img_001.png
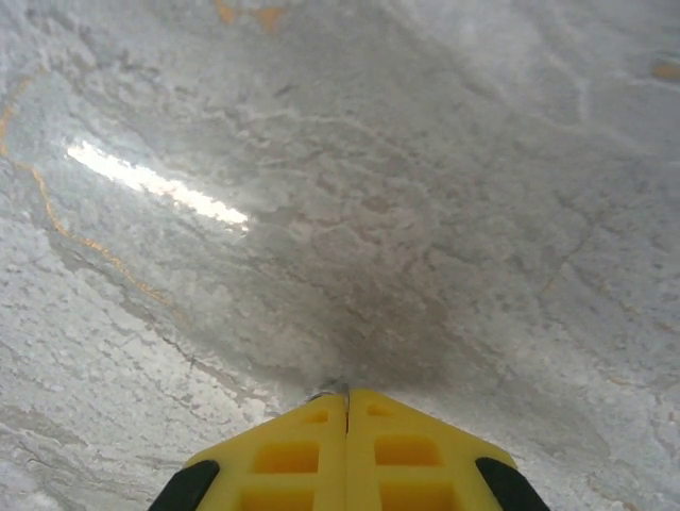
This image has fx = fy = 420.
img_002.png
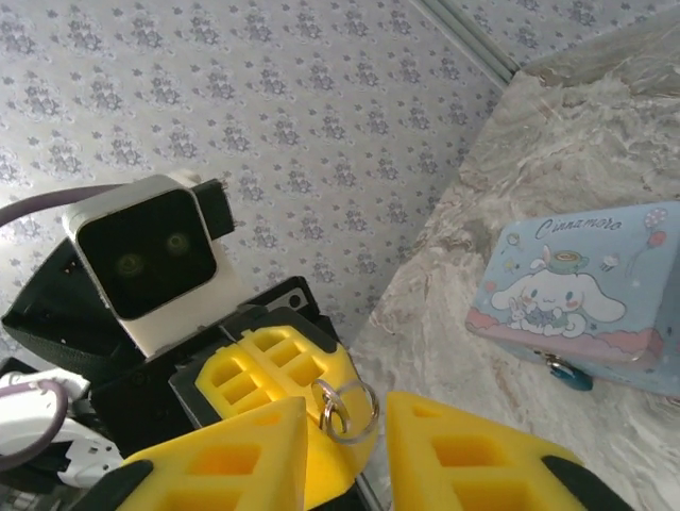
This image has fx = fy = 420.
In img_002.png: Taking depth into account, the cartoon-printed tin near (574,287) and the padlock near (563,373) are 7.7 centimetres apart.
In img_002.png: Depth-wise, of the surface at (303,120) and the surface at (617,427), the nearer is the surface at (617,427).
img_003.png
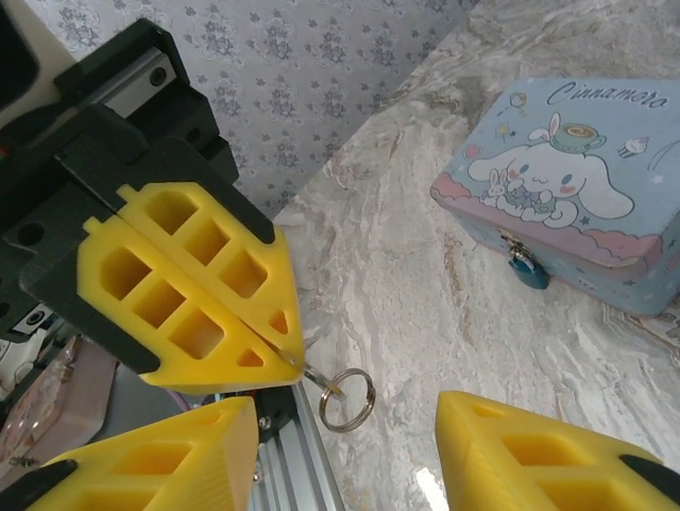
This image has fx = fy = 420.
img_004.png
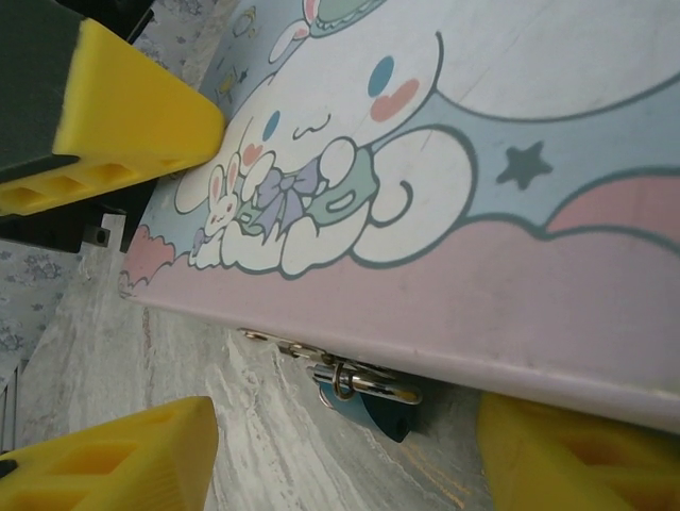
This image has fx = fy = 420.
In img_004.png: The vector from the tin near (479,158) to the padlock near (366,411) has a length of 8.2 centimetres.
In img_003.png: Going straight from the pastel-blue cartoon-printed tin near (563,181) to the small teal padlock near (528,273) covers 7.3 centimetres.
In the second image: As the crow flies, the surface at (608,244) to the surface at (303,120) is 54.3 centimetres.
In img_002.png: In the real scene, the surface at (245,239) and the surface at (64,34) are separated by 40.2 centimetres, point to point.
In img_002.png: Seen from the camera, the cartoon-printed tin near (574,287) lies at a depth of 33.5 centimetres.
